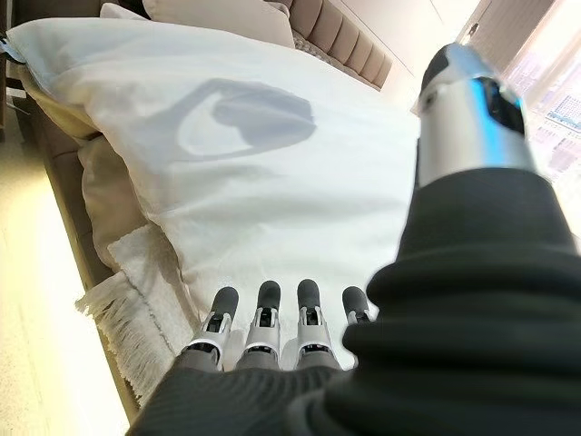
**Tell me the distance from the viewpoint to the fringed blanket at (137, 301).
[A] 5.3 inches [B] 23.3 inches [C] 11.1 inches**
C

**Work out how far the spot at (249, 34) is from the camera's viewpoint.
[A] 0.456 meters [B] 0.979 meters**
B

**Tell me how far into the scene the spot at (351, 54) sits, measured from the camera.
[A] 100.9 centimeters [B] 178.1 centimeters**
B

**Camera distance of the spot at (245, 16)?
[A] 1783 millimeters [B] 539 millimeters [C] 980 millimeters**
C

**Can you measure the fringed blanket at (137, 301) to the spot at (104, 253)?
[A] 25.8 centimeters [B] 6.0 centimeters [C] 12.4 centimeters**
C

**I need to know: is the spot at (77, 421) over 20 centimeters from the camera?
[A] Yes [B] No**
A

